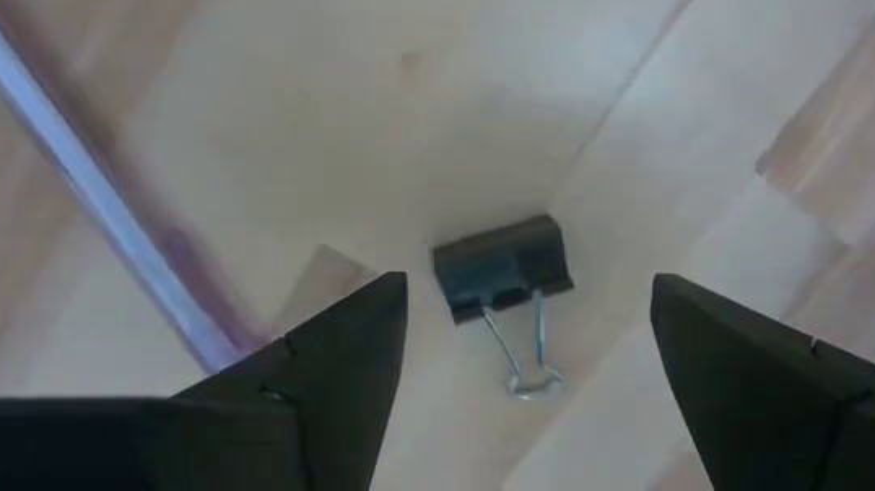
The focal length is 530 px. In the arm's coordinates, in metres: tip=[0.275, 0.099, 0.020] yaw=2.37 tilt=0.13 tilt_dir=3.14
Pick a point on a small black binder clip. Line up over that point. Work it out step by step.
Small black binder clip: pixel (501, 270)
Where the gripper would land: (513, 245)
Gap right in the picture ≈ -0.002 m
Gap up in the picture ≈ -0.006 m
Picture right, in the arm's axes = (cos(yaw), sin(yaw)) = (cos(2.37), sin(2.37)) = (-0.717, 0.697)
Picture up, in the arm's axes = (-sin(yaw), cos(yaw)) = (-0.697, -0.717)
Move = gap right × picture right + gap up × picture up = -0.002 × (-0.717, 0.697) + (-0.006) × (-0.697, -0.717) = (0.006, 0.003) m
Goal = tip + move = (0.275, 0.099) + (0.006, 0.003) = (0.281, 0.102) m
Distance to move = √(0.006² + 0.003²) = 0.007 m
Already lined up (within 0.02 m)? 0.007 < 0.02, so yes
